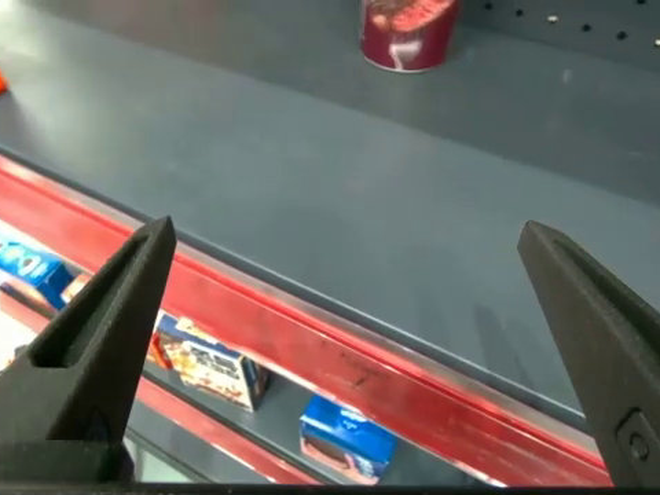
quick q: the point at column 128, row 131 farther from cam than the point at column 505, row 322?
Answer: yes
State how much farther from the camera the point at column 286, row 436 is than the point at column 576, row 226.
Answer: about 35.1 centimetres
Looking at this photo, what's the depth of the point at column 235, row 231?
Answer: about 24.6 centimetres
